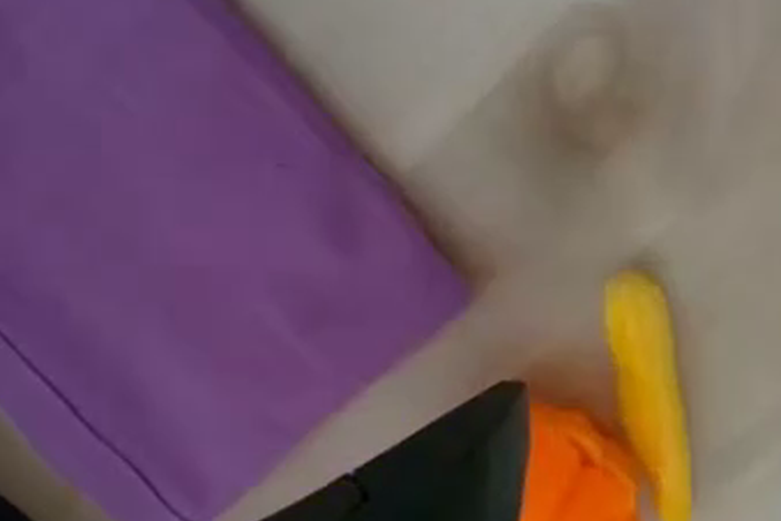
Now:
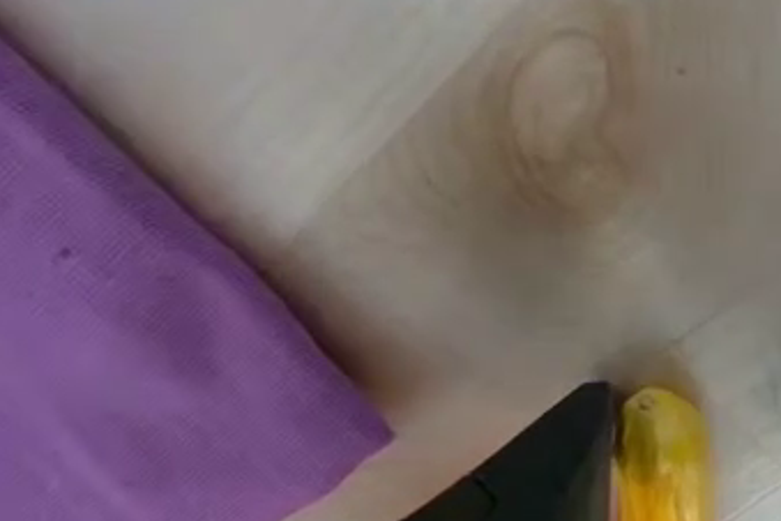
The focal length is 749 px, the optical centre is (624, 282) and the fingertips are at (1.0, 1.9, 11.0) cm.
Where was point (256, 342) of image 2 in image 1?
[392, 239]
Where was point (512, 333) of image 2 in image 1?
[554, 236]
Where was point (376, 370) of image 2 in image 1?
[466, 258]
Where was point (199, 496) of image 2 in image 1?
[350, 341]
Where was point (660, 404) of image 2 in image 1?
[633, 284]
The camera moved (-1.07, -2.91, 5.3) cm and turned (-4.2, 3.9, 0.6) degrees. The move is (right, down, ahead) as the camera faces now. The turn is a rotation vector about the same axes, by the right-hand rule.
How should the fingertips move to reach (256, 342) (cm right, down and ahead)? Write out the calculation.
Match in image 1: (392, 239)
Lens distortion: small
Without the rotation = (392, 239) rotated by (4.2, -3.9, -0.6) degrees = (332, 185)
Parallax in y = 185 − 342 = -157 px
Pixels from centre = 185 − 282 = -97 px
Depth = (focal length × move down − pixels from centre × move ahead) ÷ parallax = (749 × (-2.91) − (-97) × 5.3) ÷ (-157) = (-2179.59 − (-514.1)) ÷ (-157) = -1665.49 ÷ (-157) = 10.6 cm
Right of the camera = (x − centre x) × depth ÷ focal length = (256 − 624) × 10.6 ÷ 749 = -5.2 cm
Down from the camera = (y − centre y) × depth ÷ focal length = (342 − 282) × 10.6 ÷ 749 = 0.8 cm
From the fingertips = (right, down, depth) − fingertips = (-5.2, 0.8, 10.6) − (1.0, 1.9, 11.0) = (-6.2, -1.1, -0.4) cm
Between the fingers? no
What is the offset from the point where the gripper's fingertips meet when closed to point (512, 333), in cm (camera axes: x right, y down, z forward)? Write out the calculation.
Match in image 1: (554, 236)
Lens distortion: small
Without the rotation = (554, 236) rotated by (4.2, -3.9, -0.6) degrees = (501, 181)
Parallax in y = 181 − 333 = -152 px
Pixels from centre = 181 − 282 = -101 px
Depth = (focal length × move down − pixels from centre × move ahead) ÷ parallax = (749 × (-2.91) − (-101) × 5.3) ÷ (-152) = (-2179.59 − (-535.3)) ÷ (-152) = -1644.29 ÷ (-152) = 10.8 cm
Right of the camera = (x − centre x) × depth ÷ focal length = (512 − 624) × 10.8 ÷ 749 = -1.6 cm
Down from the camera = (y − centre y) × depth ÷ focal length = (333 − 282) × 10.8 ÷ 749 = 0.7 cm
From the fingertips = (right, down, depth) − fingertips = (-1.6, 0.7, 10.8) − (1.0, 1.9, 11.0) = (-2.6, -1.2, -0.2) cm
Between the fingers? maybe
